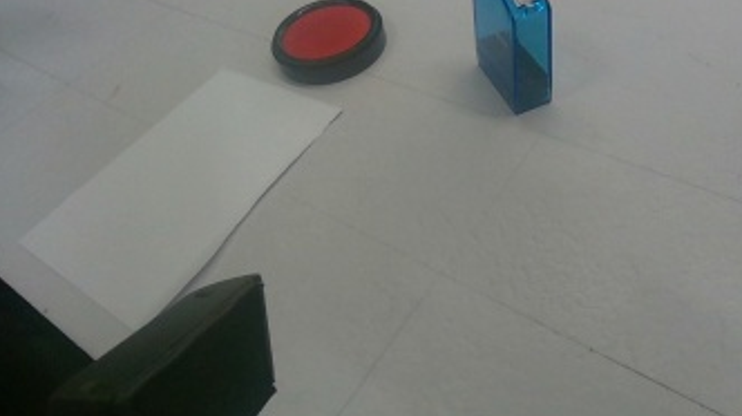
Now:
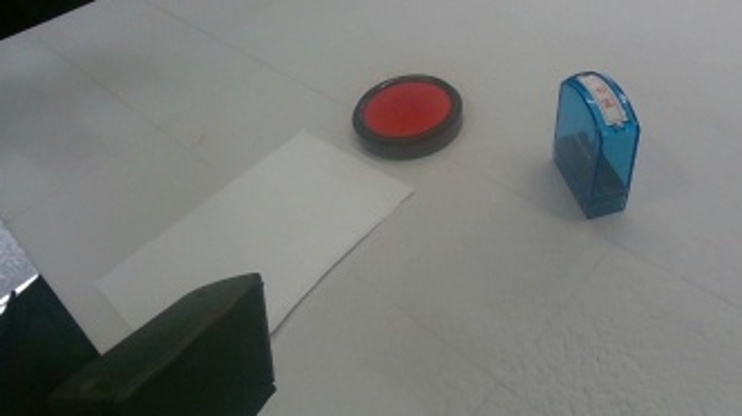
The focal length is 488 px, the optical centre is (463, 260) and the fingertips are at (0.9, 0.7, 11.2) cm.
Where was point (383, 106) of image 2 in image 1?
[301, 32]
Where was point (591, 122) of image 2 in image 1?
[503, 7]
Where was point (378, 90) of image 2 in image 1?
[295, 17]
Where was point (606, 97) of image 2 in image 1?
out of view
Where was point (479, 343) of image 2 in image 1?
[418, 241]
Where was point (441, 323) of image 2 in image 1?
[379, 228]
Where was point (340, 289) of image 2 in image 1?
[276, 212]
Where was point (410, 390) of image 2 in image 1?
[353, 292]
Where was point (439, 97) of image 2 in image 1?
[358, 16]
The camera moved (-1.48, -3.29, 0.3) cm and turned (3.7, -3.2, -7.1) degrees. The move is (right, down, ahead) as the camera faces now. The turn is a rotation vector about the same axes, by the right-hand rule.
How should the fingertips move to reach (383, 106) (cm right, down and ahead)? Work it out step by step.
Match in image 1: (301, 32)
Lens distortion: small
With the camera's turn undone = (301, 32) rotated by (-3.7, 3.2, 7.1) degrees = (361, 57)
Parallax in y = 57 - 106 = -49 px
Pixels from centre = 57 - 260 = -203 px
Depth = (focal length * move down - pixels from centre * move ahead) / parallax = (488 * (-3.29) - (-203) * 0.3) / (-49) = (-1605.52 - (-60.9)) / (-49) = -1544.62 / (-49) = 31.5 cm
Right of the camera: about -5.3 cm
Down from the camera: about -10.1 cm
From the fingertips = (right, down, depth) - fingertips = (-5.3, -10.1, 31.5) - (0.9, 0.7, 11.2) = (-6.2, -10.8, 20.3) cm
Between the fingers? no
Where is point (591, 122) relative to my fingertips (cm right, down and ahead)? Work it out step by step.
Match in image 1: (503, 7)
Lens distortion: small
With the camera's turn undone = (503, 7) rotated by (-3.7, 3.2, 7.1) degrees = (557, 52)
Parallax in y = 52 - 122 = -70 px
Pixels from centre = 52 - 260 = -208 px
Depth = (focal length * move down - pixels from centre * move ahead) / parallax = (488 * (-3.29) - (-208) * 0.3) / (-70) = (-1605.52 - (-62.4)) / (-70) = -1543.12 / (-70) = 22.0 cm
Right of the camera = (x - centre x) * depth / focal length = (591 - 463) * 22.0 / 488 = 5.8 cm
Down from the camera = (y - centre y) * depth / focal length = (122 - 260) * 22.0 / 488 = -6.2 cm
From the fingertips = (right, down, depth) - fingertips = (5.8, -6.2, 22.0) - (0.9, 0.7, 11.2) = (4.9, -6.9, 10.8) cm
Between the fingers? no
